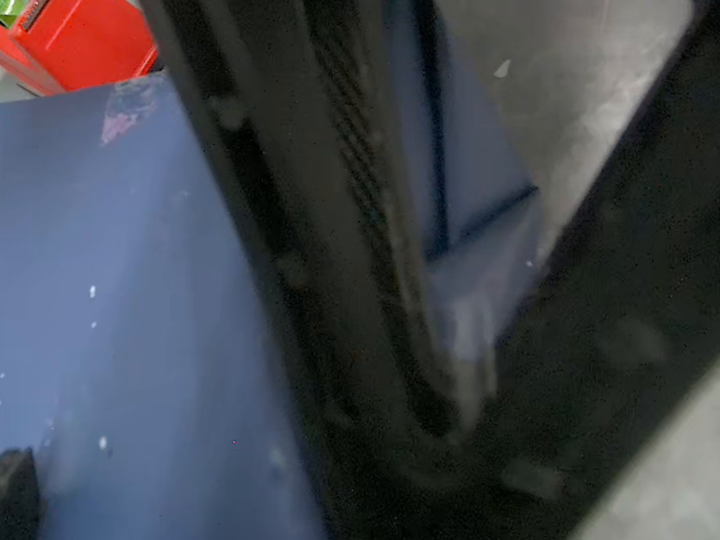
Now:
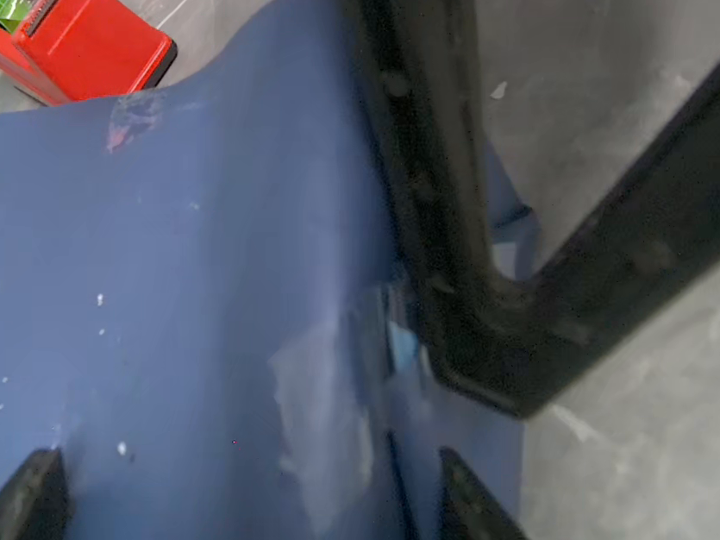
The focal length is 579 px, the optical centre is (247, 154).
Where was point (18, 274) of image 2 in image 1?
[13, 268]
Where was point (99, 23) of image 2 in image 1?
[98, 15]
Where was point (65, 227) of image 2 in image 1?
[58, 218]
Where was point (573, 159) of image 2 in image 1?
[580, 136]
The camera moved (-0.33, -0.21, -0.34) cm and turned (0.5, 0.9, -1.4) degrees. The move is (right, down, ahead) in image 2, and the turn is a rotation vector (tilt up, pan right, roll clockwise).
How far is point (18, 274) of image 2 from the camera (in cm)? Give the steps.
Same point in image 1: (13, 268)
Lens distortion: small, but non-square pixels can throw off triangulation
Depth ≈ 14.3 cm
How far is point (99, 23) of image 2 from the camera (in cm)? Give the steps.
Same point in image 1: (98, 15)
Lens distortion: small, but non-square pixels can throw off triangulation
Depth ≈ 28.1 cm
